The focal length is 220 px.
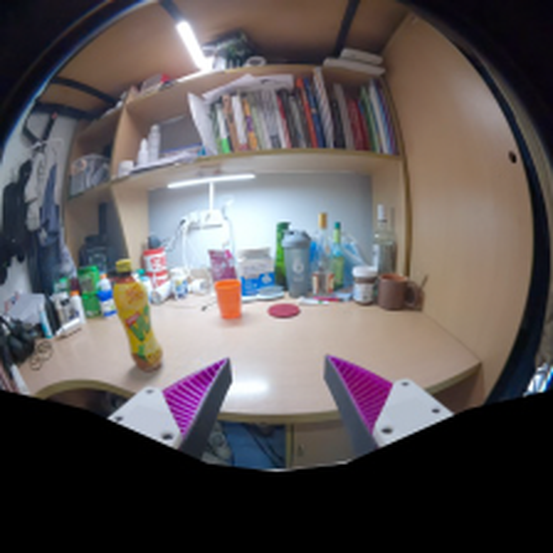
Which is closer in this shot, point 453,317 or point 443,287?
point 453,317

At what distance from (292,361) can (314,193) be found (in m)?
0.779

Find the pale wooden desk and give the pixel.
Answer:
(277, 366)

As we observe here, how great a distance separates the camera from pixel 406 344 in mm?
389

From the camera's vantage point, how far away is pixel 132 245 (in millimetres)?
720

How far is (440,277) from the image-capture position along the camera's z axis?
0.442m

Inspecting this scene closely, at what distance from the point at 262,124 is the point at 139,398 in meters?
0.720

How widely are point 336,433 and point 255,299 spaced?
1.643ft

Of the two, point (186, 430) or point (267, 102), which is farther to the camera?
point (267, 102)

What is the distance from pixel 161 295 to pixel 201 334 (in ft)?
1.003

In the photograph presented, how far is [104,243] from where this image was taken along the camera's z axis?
0.715 meters

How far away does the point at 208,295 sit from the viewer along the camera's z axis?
0.782m

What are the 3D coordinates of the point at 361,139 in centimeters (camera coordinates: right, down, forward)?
(26.1, -42.4, 53.6)

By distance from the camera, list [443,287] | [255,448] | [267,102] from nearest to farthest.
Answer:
[443,287], [267,102], [255,448]

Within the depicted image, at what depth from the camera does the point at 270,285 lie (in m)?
0.770

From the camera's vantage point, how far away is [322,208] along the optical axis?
37.20 inches

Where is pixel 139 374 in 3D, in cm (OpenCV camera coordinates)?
(-26.3, 18.8, 31.4)

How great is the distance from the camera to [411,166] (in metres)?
0.501
